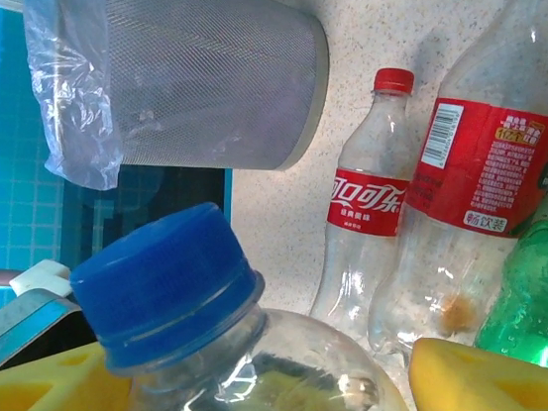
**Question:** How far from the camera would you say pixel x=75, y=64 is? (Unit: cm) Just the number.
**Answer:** 31.2

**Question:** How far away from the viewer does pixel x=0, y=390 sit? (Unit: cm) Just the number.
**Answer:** 6.7

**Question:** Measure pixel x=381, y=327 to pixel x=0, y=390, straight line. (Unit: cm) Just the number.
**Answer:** 22.7

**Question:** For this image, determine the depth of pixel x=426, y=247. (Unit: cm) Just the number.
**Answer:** 22.9

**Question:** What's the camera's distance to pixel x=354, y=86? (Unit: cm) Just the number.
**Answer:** 41.0

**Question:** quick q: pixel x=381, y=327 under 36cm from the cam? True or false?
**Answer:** True.

